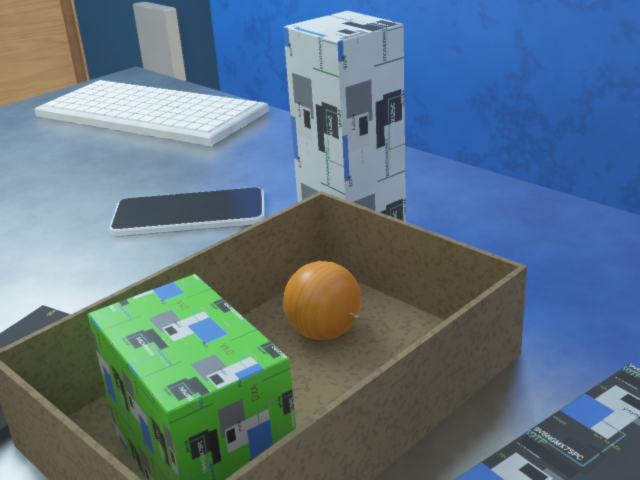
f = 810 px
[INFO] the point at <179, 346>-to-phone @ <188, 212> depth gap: 361mm
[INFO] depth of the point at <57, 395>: 553mm
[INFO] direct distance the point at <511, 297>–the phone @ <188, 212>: 377mm
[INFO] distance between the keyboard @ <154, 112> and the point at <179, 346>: 664mm
